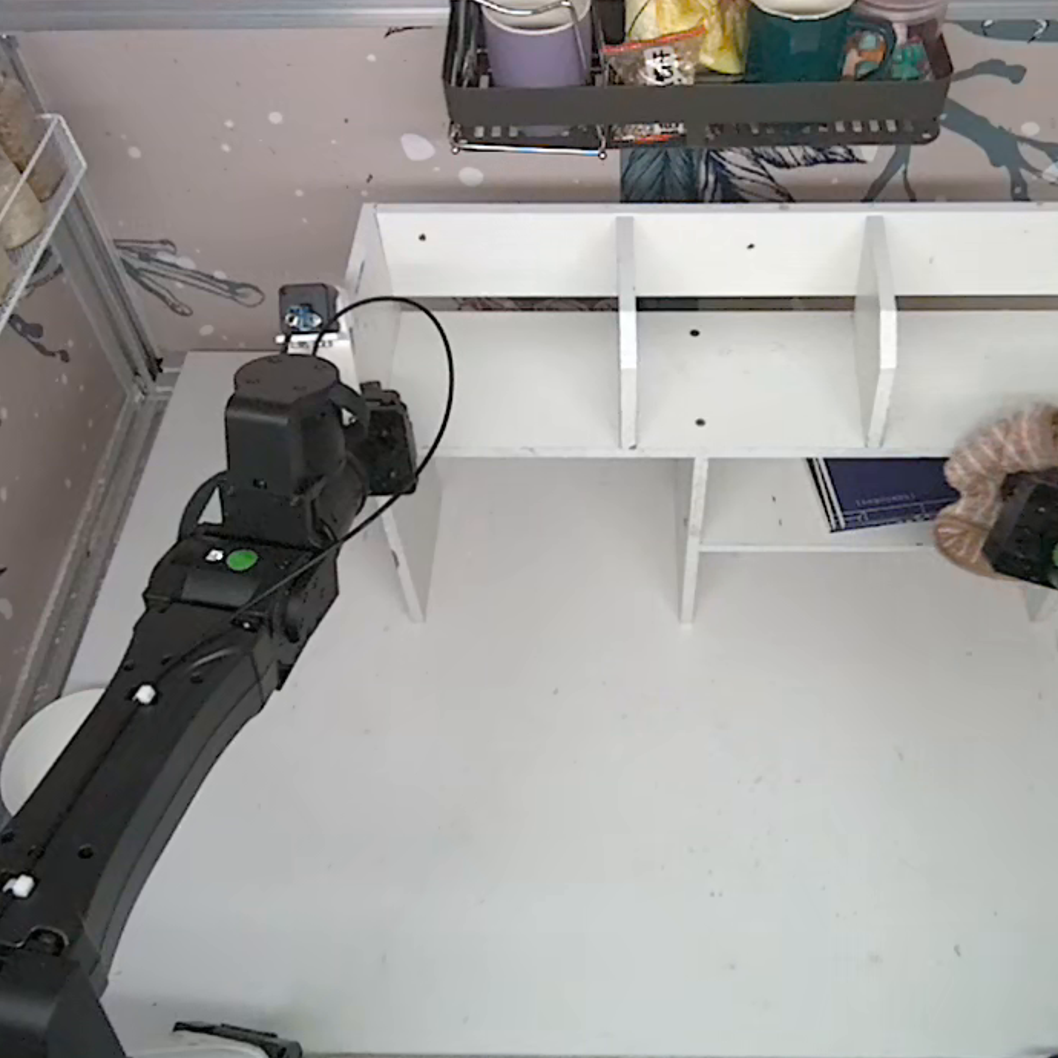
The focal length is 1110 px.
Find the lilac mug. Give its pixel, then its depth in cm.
(537, 22), 81.6 cm
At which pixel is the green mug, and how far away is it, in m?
(802, 22), 0.811 m
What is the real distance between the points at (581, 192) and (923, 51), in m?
0.389
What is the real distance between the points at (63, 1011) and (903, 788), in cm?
69.0
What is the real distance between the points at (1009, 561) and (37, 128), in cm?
80.6
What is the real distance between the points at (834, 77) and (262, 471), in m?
0.548
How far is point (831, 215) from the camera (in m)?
0.834
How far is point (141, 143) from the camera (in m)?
1.078
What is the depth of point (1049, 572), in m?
0.686
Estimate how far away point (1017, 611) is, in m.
1.029
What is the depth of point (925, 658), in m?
0.982
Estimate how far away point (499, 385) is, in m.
0.869
